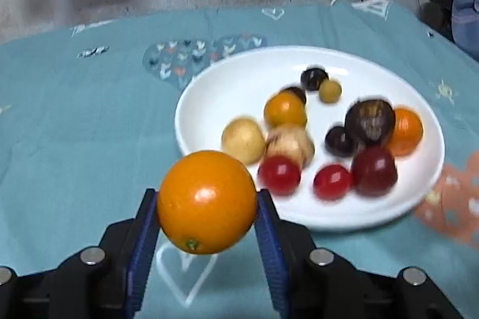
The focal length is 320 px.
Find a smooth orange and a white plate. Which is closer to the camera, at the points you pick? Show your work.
Smooth orange: pixel (207, 201), depth ≈ 10.1 cm
White plate: pixel (402, 93), depth ≈ 30.2 cm
Depths: 10.1 < 30.2
Answer: smooth orange
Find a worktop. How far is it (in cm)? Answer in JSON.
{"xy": [41, 139], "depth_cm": 31.4}
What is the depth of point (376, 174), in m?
0.209
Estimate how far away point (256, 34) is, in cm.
48.3
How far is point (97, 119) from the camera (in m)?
0.339
